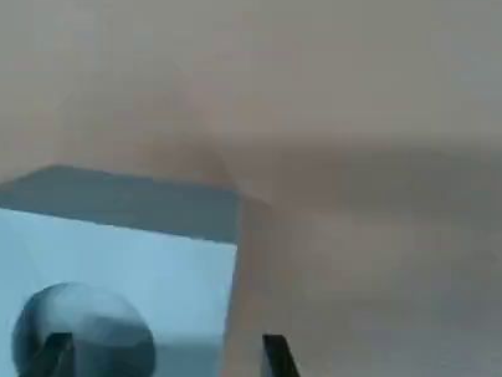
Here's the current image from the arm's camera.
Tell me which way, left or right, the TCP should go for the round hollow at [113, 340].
left
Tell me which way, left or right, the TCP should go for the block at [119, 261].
left
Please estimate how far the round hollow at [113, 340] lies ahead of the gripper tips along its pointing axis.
around 1.0 cm
